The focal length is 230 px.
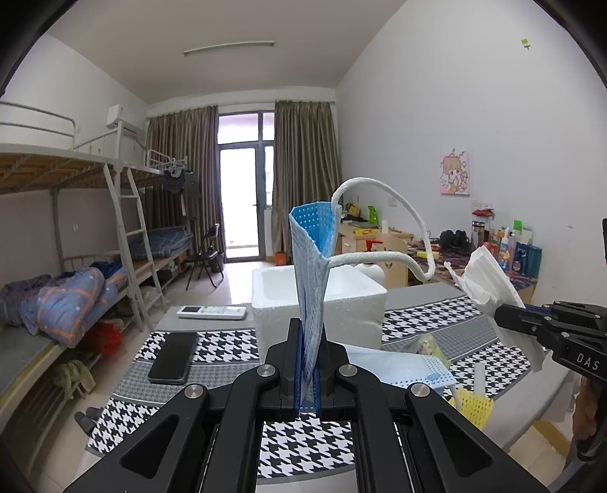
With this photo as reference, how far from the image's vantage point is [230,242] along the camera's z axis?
3.847 metres

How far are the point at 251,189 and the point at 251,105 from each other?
4.957ft

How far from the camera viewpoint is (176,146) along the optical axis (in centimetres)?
309.0

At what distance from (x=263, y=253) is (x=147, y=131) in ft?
10.397

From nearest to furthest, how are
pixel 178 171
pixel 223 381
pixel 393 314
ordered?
1. pixel 223 381
2. pixel 393 314
3. pixel 178 171

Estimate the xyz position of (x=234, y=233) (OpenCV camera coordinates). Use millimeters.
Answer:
(-1204, -520, 3817)

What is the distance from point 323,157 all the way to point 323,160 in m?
0.054

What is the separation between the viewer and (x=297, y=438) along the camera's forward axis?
23.9 centimetres

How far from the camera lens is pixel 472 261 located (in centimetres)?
14.8

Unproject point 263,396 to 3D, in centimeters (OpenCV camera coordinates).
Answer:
(-1.4, 4.5, 6.9)

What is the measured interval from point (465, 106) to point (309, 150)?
281.2cm

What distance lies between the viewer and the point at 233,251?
12.722 ft

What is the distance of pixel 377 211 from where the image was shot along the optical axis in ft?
8.356

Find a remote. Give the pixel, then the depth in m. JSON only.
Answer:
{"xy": [211, 312], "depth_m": 0.550}

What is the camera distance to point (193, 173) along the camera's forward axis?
125.96 inches

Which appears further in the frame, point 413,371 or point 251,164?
point 251,164

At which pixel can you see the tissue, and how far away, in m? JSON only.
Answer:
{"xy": [486, 277], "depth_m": 0.143}

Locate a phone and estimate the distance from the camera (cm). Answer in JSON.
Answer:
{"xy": [173, 357], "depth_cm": 37.4}

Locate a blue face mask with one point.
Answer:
(311, 273)

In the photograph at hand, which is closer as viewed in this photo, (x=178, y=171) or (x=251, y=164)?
(x=178, y=171)

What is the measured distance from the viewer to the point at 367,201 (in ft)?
9.184

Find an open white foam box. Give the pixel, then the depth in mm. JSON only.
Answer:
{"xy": [342, 300], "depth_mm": 282}
